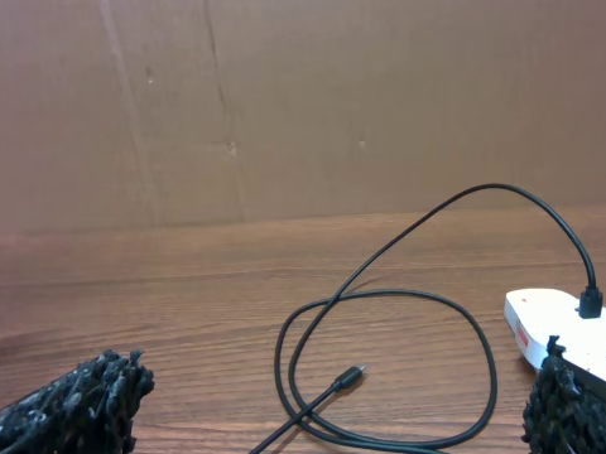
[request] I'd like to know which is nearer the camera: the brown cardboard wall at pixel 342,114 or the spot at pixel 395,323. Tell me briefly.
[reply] The spot at pixel 395,323 is nearer.
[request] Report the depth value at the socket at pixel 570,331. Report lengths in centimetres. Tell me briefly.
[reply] The depth is 27.1 cm.
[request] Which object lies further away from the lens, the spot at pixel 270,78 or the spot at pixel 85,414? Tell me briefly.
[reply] The spot at pixel 270,78 is farther.
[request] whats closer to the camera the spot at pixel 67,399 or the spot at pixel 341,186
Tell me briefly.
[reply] The nearer one is the spot at pixel 67,399.
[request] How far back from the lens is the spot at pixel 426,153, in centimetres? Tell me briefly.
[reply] 57.8 cm.
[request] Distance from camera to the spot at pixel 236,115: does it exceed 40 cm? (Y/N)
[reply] Y
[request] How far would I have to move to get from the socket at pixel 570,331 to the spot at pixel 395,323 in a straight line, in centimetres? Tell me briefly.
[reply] It's about 15.3 cm.
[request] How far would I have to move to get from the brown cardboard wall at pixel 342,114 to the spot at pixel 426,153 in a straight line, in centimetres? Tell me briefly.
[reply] Looks like 13.2 cm.
